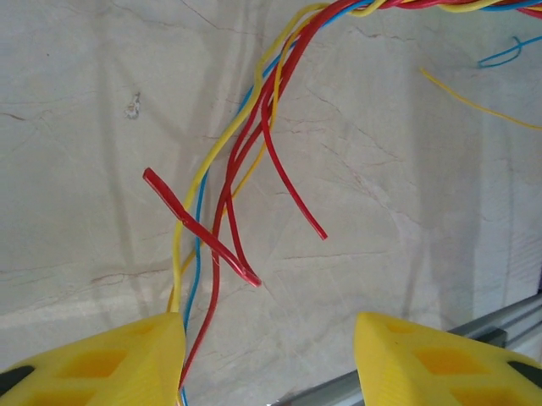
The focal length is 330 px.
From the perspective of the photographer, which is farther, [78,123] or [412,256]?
[412,256]

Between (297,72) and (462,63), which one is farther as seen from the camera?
(462,63)

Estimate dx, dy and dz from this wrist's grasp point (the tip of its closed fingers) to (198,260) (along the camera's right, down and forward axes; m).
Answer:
(-0.034, -0.007, 0.069)

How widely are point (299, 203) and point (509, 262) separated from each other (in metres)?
0.37

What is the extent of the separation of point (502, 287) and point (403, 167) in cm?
28.2

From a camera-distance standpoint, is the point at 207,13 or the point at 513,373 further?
the point at 207,13

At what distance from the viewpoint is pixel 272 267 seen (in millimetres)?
189

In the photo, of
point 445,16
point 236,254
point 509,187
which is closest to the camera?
point 236,254

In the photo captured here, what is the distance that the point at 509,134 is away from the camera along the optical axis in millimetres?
353

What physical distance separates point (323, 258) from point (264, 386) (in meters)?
0.09

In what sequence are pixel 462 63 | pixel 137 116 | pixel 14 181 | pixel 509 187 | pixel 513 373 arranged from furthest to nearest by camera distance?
pixel 509 187 → pixel 462 63 → pixel 137 116 → pixel 14 181 → pixel 513 373

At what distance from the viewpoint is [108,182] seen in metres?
0.13

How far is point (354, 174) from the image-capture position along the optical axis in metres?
0.22

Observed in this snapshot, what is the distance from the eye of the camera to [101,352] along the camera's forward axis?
0.07m

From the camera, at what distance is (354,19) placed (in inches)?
7.78

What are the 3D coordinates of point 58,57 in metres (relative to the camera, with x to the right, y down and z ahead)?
(-0.074, -0.052, 0.118)

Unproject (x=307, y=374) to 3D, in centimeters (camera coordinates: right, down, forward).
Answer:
(2.8, 11.4, 22.1)

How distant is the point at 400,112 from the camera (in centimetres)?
23.6

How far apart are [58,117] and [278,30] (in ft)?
0.36

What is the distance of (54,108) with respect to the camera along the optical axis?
119 mm

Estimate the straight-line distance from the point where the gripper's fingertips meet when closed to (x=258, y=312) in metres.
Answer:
0.10

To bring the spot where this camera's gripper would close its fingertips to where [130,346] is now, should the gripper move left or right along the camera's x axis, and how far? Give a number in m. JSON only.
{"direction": "left", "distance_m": 0.030}

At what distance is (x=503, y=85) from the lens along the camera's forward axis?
327 mm

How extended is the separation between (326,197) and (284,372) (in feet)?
0.37

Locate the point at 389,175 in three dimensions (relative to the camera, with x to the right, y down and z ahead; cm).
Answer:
(9.0, -2.1, 24.0)

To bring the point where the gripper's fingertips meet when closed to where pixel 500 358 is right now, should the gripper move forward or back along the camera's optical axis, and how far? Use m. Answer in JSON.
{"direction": "back", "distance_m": 0.028}

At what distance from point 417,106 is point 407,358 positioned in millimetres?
226
